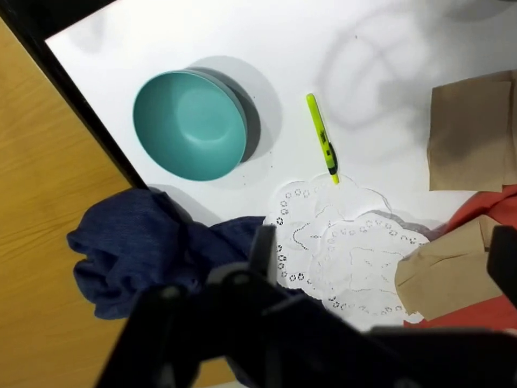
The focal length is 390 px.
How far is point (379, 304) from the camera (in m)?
0.808
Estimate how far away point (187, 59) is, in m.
0.589
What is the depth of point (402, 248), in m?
0.726
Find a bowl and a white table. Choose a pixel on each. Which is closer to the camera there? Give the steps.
Bowl: at (191, 126), depth: about 64.0 cm
White table: at (294, 38), depth: about 55.9 cm
Depths: 55.9 < 64.0
Closer to the camera: white table
